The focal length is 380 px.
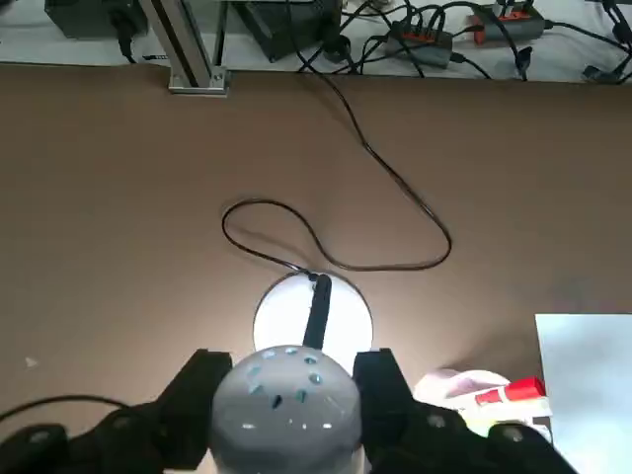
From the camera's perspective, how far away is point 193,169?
1.665 feet

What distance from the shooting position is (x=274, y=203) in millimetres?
496

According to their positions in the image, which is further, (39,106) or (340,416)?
(39,106)

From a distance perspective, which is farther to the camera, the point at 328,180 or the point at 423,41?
the point at 423,41

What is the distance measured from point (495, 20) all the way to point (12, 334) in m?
0.735

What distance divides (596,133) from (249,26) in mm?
521

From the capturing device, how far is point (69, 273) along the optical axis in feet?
1.535

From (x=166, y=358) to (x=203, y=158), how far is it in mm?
259

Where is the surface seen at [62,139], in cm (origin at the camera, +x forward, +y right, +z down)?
(51.8, -35.1, -13.9)

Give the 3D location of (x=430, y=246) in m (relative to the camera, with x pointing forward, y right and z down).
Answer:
(0.484, 0.141, 0.007)

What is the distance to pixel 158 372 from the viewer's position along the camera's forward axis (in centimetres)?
43.8

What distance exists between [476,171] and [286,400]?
1.581ft

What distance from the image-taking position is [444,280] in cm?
47.2

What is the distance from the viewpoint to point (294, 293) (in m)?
0.451

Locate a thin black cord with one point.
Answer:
(317, 241)

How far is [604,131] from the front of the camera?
1.747 feet

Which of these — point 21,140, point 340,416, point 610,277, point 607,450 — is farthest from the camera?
point 21,140

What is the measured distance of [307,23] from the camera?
20.66 inches
